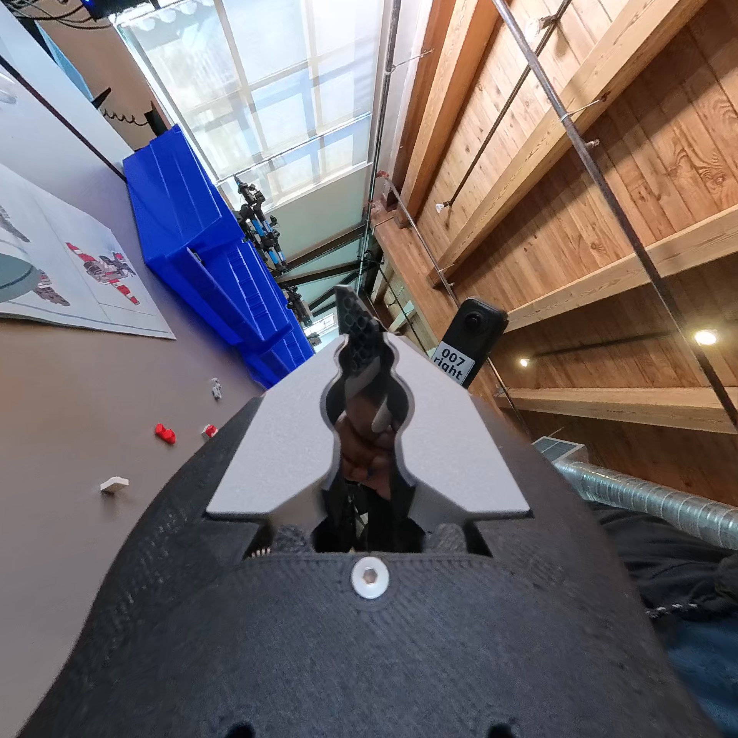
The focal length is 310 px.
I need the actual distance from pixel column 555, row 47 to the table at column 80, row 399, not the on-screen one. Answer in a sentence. The estimated distance from the table at column 80, row 399 to pixel column 555, row 47 is 349.8cm.
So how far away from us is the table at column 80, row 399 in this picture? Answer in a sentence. In this image, the depth of the table at column 80, row 399 is roughly 17.1cm.
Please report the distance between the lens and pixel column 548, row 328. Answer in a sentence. Along the camera's viewing axis, pixel column 548, row 328 is 374.5cm out.
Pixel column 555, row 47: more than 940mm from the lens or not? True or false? true
